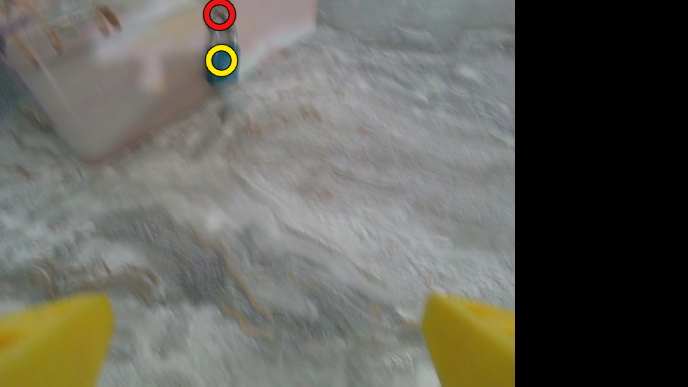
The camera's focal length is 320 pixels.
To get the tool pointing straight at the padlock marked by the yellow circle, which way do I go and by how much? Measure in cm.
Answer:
left: 2.9 cm / up: 5.8 cm
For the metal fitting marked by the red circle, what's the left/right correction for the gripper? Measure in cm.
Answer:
left: 2.9 cm
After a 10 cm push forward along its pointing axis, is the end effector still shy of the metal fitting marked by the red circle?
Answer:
yes
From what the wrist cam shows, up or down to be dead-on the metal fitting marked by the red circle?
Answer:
up
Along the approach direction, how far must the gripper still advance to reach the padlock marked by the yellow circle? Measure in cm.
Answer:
17.4 cm
